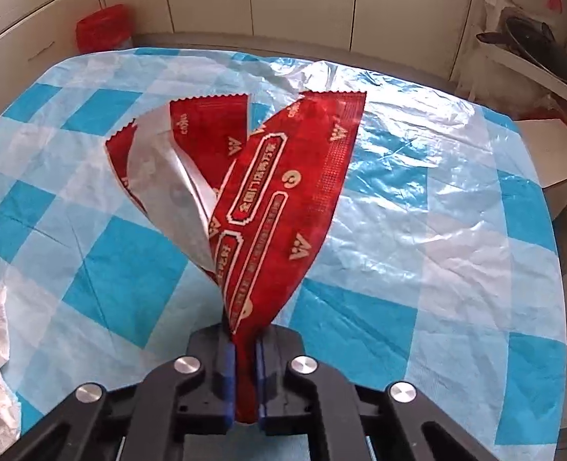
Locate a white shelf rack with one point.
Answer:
(538, 71)

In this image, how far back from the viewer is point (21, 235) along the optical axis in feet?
0.486

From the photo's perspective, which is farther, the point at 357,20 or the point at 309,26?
the point at 309,26

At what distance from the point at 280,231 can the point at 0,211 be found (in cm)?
20.9

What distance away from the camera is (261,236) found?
9.5 cm

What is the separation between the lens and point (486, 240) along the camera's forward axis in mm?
151

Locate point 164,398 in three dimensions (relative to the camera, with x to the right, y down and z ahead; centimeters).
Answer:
(-2.7, 4.0, 6.3)

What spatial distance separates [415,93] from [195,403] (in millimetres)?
250

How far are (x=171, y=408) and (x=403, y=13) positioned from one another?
1.105 m

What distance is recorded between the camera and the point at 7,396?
0.095m

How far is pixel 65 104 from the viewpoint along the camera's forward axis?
22.0cm

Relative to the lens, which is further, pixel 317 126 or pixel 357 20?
pixel 357 20

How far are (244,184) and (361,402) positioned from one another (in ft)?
0.250

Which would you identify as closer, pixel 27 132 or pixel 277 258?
pixel 277 258

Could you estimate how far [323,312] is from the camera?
132 millimetres

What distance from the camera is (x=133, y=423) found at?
54mm

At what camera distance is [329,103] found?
0.354 feet

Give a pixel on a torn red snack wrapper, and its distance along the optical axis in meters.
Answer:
(272,202), 0.097 meters

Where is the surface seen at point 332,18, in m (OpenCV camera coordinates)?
(0.189, -0.712, 0.887)
